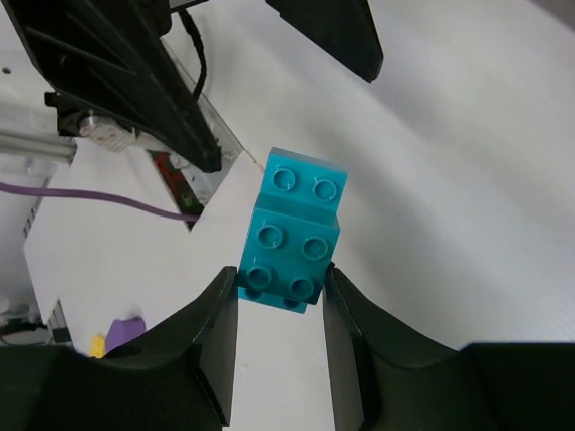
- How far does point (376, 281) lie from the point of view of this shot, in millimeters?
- Point (376, 281) has a depth from the camera of 327 millimeters.
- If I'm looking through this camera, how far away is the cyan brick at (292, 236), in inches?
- The depth of the cyan brick at (292, 236) is 5.4 inches.
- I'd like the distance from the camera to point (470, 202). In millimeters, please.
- Point (470, 202) is at a depth of 282 millimeters.
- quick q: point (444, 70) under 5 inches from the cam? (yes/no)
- No.
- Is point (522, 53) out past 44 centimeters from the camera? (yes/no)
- No.
